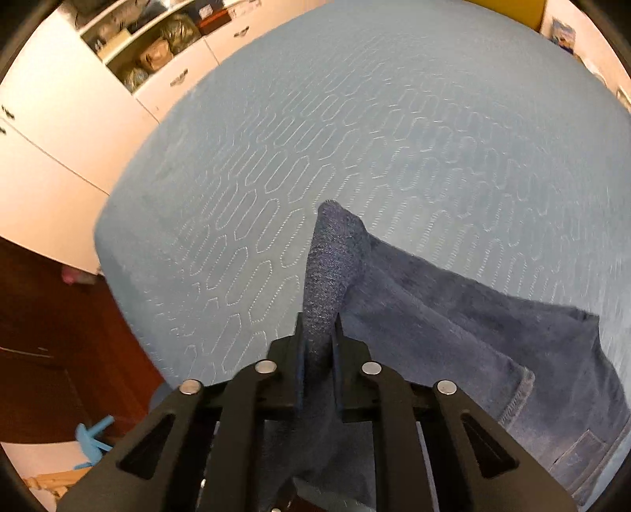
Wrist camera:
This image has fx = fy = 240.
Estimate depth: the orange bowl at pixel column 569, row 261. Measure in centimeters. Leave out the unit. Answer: Not visible
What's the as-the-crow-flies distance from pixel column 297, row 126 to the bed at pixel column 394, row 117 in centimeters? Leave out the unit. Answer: 13.2
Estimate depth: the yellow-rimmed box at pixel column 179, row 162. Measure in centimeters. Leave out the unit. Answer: Yellow-rimmed box not found
